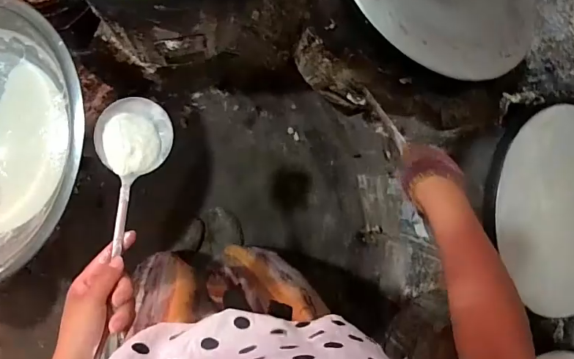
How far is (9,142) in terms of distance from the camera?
78.2 cm

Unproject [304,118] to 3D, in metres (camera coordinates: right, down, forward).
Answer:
(0.057, -0.197, 1.433)

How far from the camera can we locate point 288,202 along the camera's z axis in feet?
4.770

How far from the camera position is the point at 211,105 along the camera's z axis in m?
1.353

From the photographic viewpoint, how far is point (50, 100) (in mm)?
799

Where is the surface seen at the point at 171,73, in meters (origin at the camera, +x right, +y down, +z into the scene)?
(-0.325, -0.316, 1.254)

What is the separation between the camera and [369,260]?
4.726 feet

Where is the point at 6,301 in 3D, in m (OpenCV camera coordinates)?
(-0.945, 0.382, 1.260)

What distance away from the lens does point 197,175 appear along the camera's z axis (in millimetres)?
1413

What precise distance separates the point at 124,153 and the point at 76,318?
0.665 feet

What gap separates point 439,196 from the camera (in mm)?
495

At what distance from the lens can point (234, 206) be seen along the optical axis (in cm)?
144.5

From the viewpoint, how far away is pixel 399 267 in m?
1.223
